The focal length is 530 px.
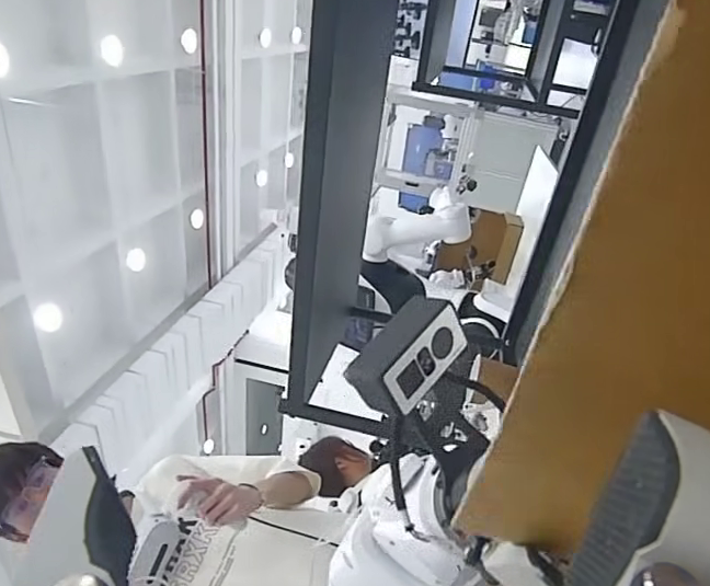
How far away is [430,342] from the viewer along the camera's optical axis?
0.288 m

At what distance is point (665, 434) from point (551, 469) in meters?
0.097

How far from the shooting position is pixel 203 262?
5352 mm

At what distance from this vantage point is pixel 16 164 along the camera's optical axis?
370.2 cm

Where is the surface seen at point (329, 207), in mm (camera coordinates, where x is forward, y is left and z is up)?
(634, 32, 92)

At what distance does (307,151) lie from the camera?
1.930 ft

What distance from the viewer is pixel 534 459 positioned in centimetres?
17.4

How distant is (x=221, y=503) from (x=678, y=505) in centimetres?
82.1

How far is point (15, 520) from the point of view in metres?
0.863

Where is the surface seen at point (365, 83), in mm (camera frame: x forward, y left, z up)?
(687, -10, 247)

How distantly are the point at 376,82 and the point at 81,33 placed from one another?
4.139 meters

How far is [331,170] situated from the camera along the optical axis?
0.617 metres

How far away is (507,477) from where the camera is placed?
0.595 ft

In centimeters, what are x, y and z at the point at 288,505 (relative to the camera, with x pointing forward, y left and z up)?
(89.9, 12.4, -38.0)

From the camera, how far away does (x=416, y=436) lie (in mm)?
314

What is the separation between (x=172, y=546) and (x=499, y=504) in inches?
32.51

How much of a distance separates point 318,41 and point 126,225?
4.447 meters

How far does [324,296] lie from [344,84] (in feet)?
0.810
